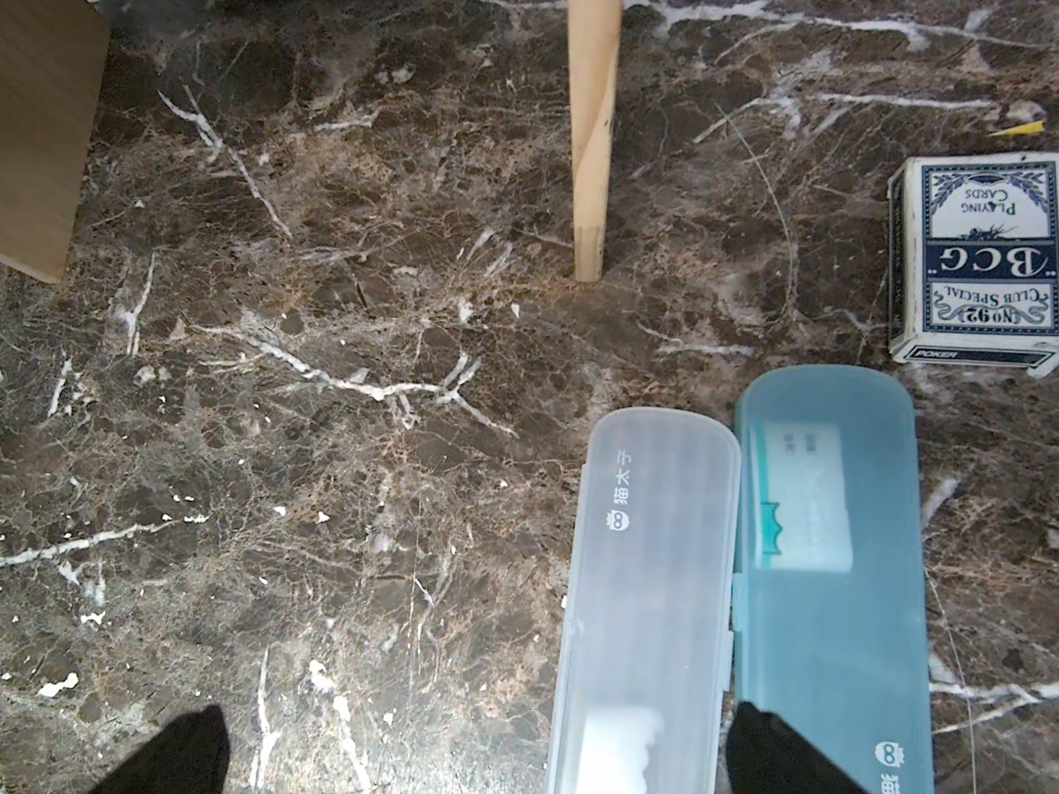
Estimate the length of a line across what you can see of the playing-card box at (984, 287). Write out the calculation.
Physical size: about 9.5 cm
Endpoints: (984, 156), (984, 364)
Size in the image = 364 - 156 = 208 px
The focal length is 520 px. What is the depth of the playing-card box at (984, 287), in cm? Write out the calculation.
Depth = focal length * physical size / size in the image = 520 * 9.5 / 208 = 23.8 cm
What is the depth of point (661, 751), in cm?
25.3
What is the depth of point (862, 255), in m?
0.276
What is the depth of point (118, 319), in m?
0.370
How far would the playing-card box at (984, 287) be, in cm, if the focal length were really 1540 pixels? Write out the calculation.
Depth = focal length * physical size / size in the image = 1540 * 9.5 / 208 = 70.3 cm
